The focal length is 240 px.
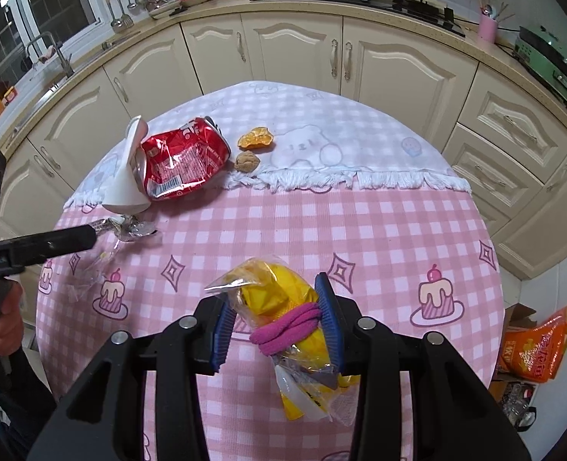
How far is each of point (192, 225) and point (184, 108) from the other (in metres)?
0.23

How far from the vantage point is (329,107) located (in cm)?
27.7

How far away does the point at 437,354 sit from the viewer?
0.06 meters

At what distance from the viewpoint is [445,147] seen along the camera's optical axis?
2.021 feet

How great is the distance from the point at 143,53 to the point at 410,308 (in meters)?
1.22

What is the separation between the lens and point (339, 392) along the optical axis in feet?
0.31

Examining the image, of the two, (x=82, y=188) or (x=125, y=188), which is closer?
(x=125, y=188)

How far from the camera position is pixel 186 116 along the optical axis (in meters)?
0.30

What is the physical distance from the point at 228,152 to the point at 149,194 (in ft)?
0.29

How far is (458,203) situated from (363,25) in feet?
1.97

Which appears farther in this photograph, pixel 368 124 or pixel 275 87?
pixel 275 87

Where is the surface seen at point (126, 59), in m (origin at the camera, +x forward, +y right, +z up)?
(0.636, -0.670, 0.719)

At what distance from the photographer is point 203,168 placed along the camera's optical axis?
20.6cm

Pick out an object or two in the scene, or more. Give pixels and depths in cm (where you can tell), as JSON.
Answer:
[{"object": "orange bag", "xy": [540, 347]}, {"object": "yellow plastic bag", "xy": [273, 294]}, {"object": "orange peel", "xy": [255, 139], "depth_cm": 24.5}, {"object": "cup", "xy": [125, 168], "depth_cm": 17.2}, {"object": "white fringed cloth", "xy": [353, 149], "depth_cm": 23.7}, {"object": "magenta band", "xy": [288, 324]}]

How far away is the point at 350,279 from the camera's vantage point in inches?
6.98

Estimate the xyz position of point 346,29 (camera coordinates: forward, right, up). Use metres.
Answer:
(0.484, 0.191, 0.583)

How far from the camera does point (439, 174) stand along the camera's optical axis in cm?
21.1

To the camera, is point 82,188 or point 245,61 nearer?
point 82,188
